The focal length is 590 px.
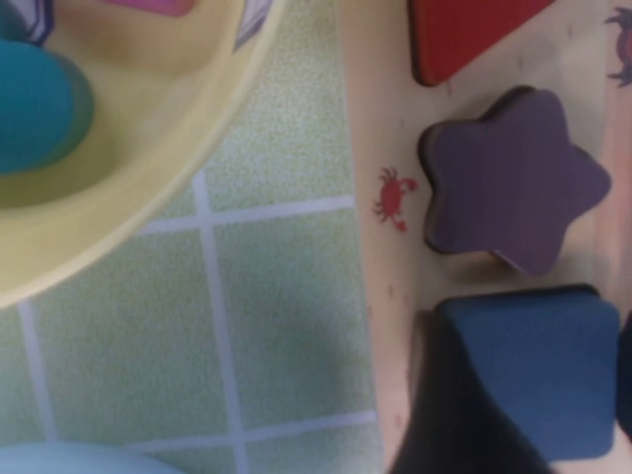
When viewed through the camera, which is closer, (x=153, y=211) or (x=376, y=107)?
(x=153, y=211)

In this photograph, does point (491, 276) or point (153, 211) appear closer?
point (153, 211)

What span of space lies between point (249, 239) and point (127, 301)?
0.095 feet

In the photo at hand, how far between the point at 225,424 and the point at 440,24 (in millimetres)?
93

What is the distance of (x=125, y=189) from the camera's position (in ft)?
0.318

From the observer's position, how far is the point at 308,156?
0.123m

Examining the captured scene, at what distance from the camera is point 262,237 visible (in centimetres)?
12.5

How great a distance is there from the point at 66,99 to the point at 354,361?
0.078 meters

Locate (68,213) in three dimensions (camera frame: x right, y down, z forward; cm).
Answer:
(-4.0, -0.5, 10.0)

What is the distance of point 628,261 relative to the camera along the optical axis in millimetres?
122

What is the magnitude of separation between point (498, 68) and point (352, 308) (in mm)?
56

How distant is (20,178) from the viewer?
116 mm

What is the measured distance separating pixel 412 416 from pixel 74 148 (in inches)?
3.26

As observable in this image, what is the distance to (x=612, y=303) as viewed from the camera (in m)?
0.122

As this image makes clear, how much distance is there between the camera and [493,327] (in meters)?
0.121

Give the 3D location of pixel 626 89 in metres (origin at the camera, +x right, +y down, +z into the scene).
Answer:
(0.062, -0.030, 0.118)

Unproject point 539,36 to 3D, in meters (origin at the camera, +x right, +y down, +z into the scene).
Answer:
(0.045, -0.040, 0.116)

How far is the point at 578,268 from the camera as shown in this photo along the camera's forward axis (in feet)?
0.400

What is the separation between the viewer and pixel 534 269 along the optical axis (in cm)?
12.0

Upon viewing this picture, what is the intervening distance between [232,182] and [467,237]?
0.049 metres
